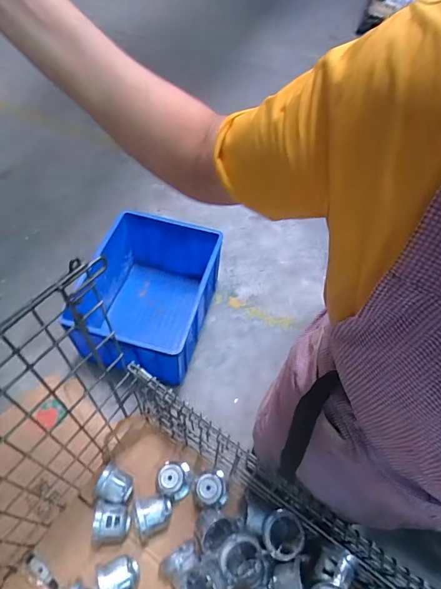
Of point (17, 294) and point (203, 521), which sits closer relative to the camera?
point (203, 521)

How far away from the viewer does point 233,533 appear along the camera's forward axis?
0.873 metres

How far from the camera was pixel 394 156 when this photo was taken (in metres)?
0.206

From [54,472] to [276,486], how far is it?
0.468 meters

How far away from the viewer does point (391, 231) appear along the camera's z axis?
225 millimetres

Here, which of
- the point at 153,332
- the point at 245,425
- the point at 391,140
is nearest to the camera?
the point at 391,140

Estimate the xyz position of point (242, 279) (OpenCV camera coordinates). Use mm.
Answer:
(90, -61, 1587)

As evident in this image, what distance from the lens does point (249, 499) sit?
0.907 meters

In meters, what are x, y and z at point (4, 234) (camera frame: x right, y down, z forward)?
(-0.976, -0.273, 1.721)

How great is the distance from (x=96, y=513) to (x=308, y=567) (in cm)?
47.7

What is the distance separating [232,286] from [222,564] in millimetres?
977

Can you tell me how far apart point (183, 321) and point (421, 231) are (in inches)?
50.01

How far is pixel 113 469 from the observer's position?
0.920m

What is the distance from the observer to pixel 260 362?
1.397 metres

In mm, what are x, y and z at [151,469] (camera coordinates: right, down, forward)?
(-177, 447, 974)

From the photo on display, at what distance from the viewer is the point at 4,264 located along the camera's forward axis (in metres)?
1.642

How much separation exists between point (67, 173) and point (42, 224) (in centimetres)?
32.8

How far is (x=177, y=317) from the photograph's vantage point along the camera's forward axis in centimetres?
146.2

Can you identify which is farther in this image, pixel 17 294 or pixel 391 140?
pixel 17 294

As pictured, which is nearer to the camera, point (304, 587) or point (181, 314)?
point (304, 587)

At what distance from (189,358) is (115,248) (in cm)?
50.4

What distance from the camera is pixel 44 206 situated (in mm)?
1832

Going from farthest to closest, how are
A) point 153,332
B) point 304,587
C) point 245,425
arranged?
point 153,332
point 245,425
point 304,587
